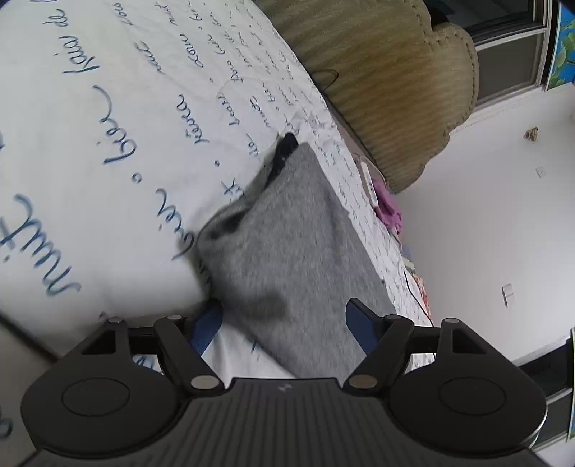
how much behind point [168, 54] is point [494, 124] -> 113.7 cm
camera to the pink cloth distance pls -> 97.0 cm
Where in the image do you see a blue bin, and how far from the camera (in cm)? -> I can't spot any blue bin.
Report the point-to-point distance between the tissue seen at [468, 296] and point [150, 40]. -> There isn't a tissue in this view.
